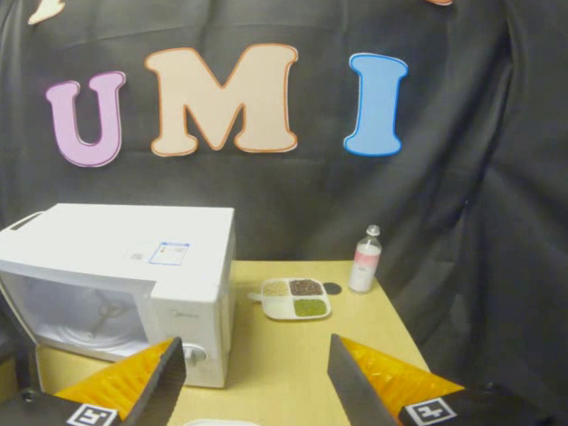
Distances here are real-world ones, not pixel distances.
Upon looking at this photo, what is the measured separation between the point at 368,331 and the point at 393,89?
62.5 centimetres

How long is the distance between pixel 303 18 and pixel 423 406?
734 millimetres

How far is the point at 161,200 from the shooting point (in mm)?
702

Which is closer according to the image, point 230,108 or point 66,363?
point 66,363

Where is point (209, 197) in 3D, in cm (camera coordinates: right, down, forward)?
(-18.6, -4.6, 70.5)

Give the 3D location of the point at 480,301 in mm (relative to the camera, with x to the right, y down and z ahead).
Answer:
(615, 295, 696)

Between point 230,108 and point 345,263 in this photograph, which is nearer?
point 230,108

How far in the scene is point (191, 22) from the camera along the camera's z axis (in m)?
0.509

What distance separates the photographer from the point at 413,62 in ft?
1.874

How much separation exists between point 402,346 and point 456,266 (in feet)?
1.484

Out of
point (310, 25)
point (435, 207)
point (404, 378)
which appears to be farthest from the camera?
point (435, 207)

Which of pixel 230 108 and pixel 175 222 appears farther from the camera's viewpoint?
pixel 230 108

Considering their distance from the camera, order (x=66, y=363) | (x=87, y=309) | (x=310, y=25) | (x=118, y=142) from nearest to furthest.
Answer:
(x=66, y=363)
(x=87, y=309)
(x=310, y=25)
(x=118, y=142)

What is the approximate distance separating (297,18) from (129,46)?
41.0cm

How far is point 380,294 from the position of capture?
671 mm

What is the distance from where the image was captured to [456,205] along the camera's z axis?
2.451ft

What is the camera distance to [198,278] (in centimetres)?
32.9

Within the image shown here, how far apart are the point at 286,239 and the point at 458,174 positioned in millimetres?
537

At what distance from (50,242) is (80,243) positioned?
0.213 feet

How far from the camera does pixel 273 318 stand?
57.4cm

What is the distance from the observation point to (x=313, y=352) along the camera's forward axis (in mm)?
493

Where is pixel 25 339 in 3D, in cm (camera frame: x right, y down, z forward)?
(-49.8, 28.3, 33.7)

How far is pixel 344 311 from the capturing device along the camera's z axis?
610 mm
